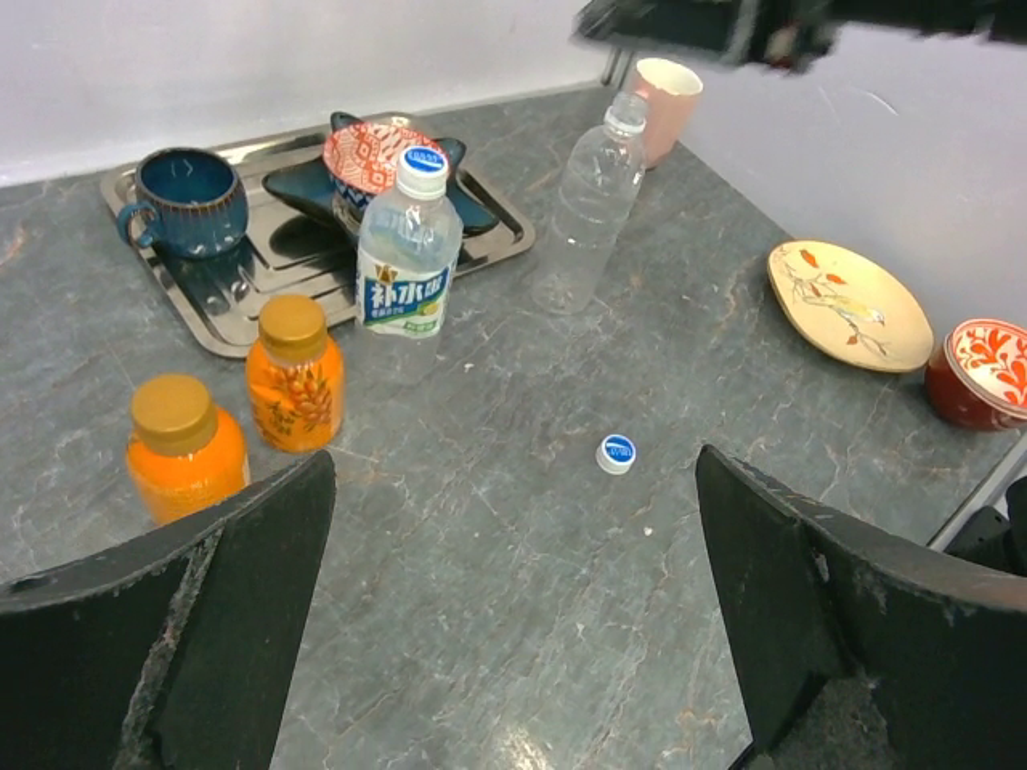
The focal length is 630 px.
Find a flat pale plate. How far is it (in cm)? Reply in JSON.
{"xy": [848, 302], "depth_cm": 72.8}
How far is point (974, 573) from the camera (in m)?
0.08
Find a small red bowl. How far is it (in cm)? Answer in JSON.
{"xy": [979, 371], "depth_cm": 65.7}
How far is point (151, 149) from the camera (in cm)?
61.8
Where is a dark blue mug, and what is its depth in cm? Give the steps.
Location: (178, 193)
Opposite edges: (175, 254), (197, 150)
Span in pixels = sqrt((197 - 175)^2 + (254 - 150)^2) = 106 px
Physical span: about 9.2 cm
Depth = focal length * physical span / span in pixels = 630 * 9.2 / 106 = 54.7 cm
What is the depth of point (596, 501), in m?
0.50
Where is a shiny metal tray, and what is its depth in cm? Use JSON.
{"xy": [241, 315], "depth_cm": 52.1}
